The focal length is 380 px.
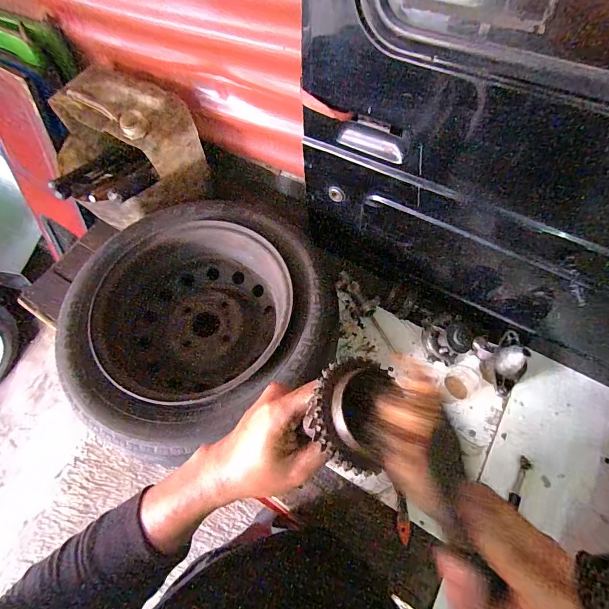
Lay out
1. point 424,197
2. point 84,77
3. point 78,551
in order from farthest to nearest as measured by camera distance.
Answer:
point 84,77 > point 424,197 > point 78,551

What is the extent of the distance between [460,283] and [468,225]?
0.515 ft

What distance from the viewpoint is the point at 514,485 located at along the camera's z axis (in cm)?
69.3

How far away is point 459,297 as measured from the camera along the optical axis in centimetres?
77.9

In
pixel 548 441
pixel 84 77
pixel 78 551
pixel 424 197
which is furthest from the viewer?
pixel 84 77

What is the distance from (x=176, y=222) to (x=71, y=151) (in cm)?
36.0

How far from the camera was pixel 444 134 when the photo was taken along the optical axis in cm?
57.6

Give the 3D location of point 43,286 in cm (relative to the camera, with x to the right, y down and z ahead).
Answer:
(-65.3, -4.6, 91.9)

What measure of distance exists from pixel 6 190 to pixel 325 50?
1473 millimetres

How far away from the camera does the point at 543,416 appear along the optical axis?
74.1 cm

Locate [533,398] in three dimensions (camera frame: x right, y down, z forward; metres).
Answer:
(0.453, 0.186, 0.757)

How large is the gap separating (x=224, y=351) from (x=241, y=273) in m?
0.177

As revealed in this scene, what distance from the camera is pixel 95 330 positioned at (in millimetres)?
675

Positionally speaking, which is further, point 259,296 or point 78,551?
point 259,296

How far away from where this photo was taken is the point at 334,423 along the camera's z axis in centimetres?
21.8

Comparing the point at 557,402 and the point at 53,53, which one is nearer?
the point at 557,402

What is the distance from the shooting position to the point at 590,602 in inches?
20.18

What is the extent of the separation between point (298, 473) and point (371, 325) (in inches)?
23.15

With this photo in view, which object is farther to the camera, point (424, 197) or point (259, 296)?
point (259, 296)

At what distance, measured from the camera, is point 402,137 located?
1.906 feet

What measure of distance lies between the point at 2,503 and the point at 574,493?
6.016 ft

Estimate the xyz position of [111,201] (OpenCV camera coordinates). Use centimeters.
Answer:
(-39.8, -21.2, 76.3)

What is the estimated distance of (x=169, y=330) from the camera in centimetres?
75.6
